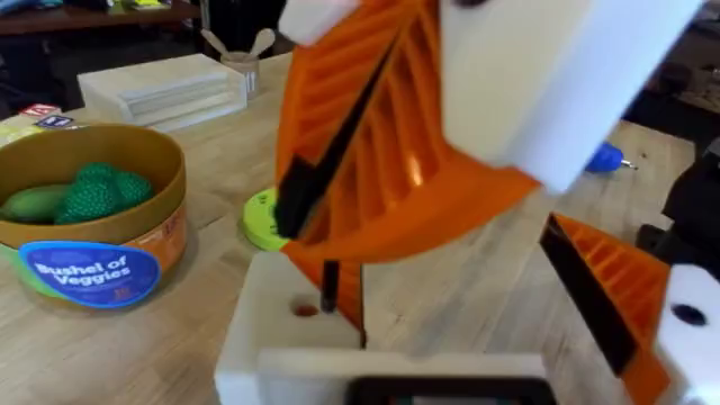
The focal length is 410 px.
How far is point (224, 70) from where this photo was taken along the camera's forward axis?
2.044ft

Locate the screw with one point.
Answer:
[329, 286]

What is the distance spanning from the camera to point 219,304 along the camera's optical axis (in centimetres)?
34.2

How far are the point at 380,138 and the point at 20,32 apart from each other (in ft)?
4.876

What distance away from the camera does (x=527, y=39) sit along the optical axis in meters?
0.076

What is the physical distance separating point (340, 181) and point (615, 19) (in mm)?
71

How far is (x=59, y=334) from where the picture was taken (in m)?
0.304

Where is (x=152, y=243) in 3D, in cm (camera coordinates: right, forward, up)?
(-15.0, 30.0, -2.7)

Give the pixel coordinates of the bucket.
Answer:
[169,169]

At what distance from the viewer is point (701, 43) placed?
5.599 feet

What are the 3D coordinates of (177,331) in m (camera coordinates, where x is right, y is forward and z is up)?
(-0.139, 0.317, -0.096)

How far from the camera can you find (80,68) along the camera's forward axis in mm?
2470

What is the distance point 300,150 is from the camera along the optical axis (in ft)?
0.419

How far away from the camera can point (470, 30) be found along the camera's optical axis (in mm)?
83

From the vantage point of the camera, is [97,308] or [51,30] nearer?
[97,308]

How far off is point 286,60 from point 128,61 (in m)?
2.337

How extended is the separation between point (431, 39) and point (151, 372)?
0.971 feet

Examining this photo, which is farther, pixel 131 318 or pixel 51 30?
pixel 51 30

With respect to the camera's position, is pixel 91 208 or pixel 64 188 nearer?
pixel 91 208
